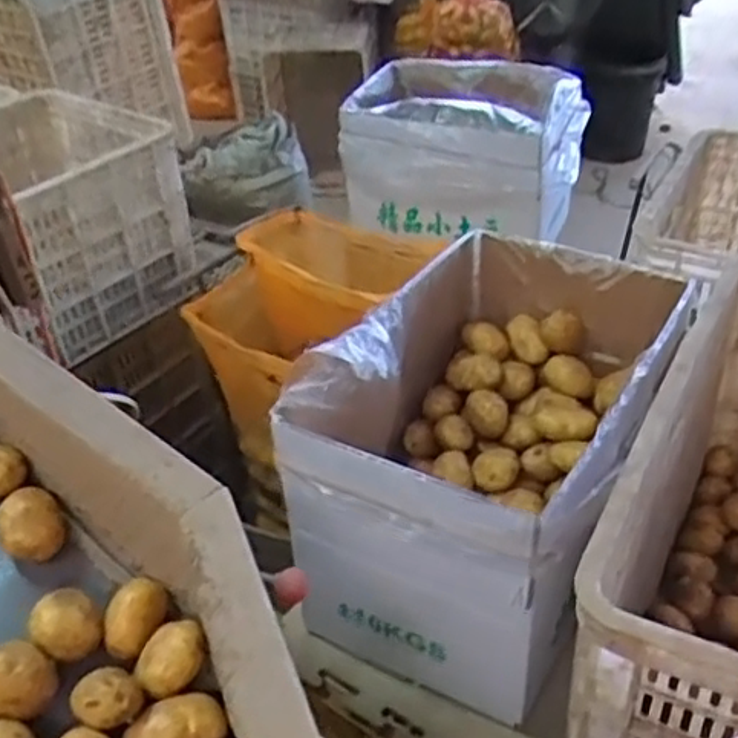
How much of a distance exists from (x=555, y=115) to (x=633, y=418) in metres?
1.05

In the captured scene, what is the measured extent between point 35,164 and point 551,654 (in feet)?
4.22

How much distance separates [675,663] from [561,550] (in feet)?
0.46

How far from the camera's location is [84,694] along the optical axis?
0.54 m

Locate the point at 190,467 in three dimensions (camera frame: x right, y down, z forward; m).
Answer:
(-0.125, 0.069, 0.611)

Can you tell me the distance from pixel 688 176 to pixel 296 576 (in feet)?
2.67

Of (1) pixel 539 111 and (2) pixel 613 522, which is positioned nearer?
(2) pixel 613 522

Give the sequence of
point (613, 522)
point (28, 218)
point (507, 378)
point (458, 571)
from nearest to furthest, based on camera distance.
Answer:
point (613, 522) → point (458, 571) → point (507, 378) → point (28, 218)

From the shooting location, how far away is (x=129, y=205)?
140.4 centimetres

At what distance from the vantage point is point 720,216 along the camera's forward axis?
129.0 cm

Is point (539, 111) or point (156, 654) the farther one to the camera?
point (539, 111)

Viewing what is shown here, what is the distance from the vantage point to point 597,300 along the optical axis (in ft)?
3.22

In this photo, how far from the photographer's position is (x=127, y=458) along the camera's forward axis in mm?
604

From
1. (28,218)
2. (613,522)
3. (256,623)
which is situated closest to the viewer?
(256,623)

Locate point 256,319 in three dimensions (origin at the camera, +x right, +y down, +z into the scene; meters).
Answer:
(-0.197, -0.087, 1.526)

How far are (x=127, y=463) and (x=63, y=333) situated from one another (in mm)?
855

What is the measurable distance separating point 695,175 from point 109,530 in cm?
93.6

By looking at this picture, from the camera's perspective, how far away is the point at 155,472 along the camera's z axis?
1.978ft

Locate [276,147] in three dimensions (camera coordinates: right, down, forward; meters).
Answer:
(-0.203, -0.484, 1.915)

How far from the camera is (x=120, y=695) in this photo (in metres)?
0.54

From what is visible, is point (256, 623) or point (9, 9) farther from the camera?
point (9, 9)

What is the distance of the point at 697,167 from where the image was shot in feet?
3.92

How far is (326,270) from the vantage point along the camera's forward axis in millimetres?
1822
